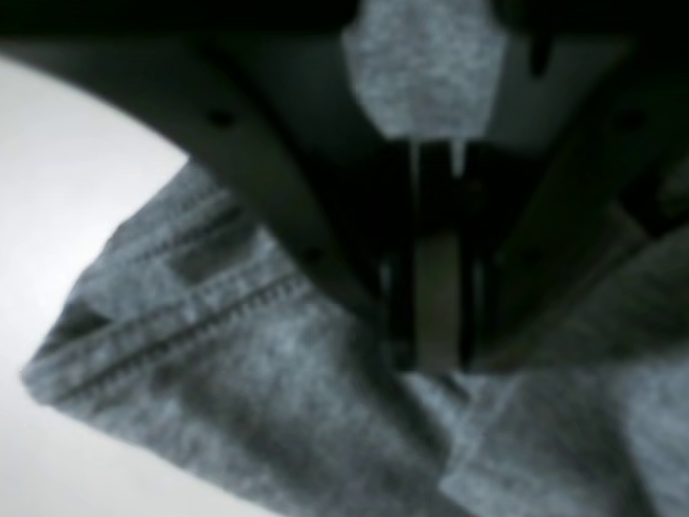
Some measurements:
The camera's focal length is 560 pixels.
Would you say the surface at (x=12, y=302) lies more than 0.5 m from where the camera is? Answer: no
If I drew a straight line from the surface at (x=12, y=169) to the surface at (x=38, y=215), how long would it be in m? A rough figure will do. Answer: 0.02
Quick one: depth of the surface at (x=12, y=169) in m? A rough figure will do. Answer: 0.22
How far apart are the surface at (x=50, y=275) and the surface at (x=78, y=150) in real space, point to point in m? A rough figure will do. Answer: 0.04
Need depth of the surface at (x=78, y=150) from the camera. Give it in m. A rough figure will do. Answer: 0.21
